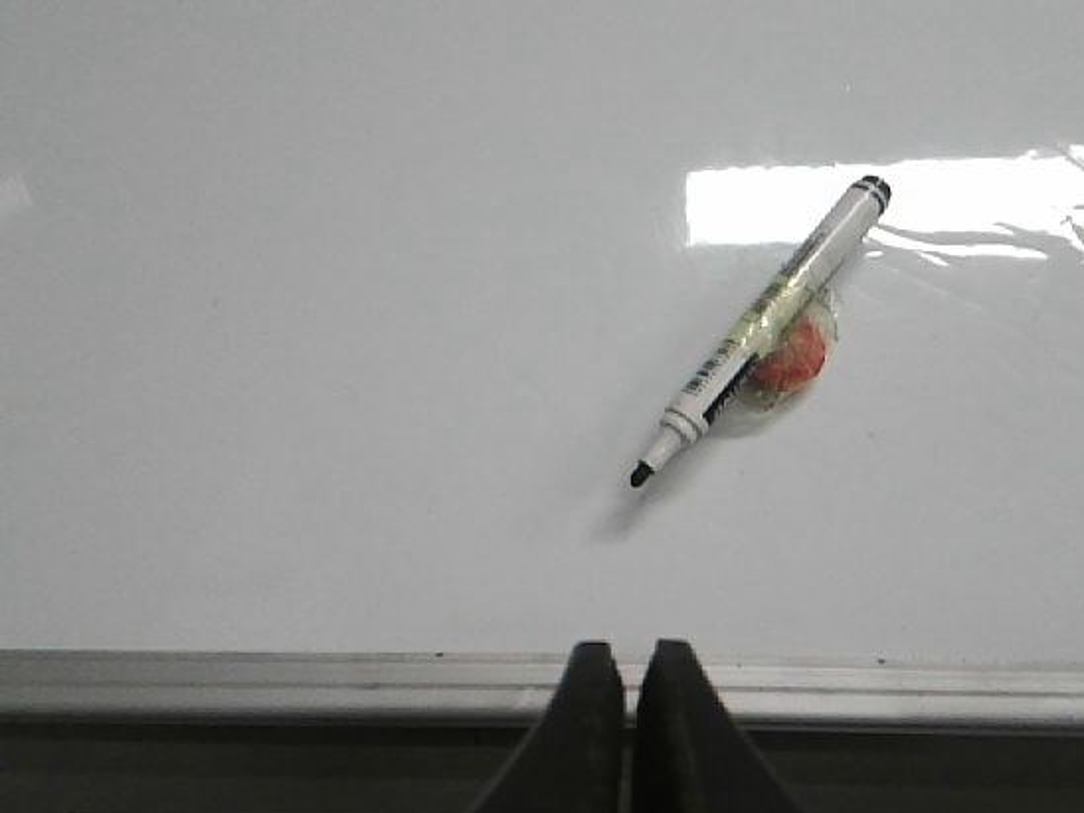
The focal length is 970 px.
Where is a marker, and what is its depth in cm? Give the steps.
Pixel: (754, 337)
Edges: (632, 484), (884, 182)
Size in the image = √((884 - 632)² + (484 - 182)²) = 393 px
Real size ≈ 13.4 cm
Distance from the camera = focal length · real size / size in the image = 970 · 13.4 / 393 = 33.1 cm
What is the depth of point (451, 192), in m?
0.348
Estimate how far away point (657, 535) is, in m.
0.315
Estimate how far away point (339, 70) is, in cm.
35.9
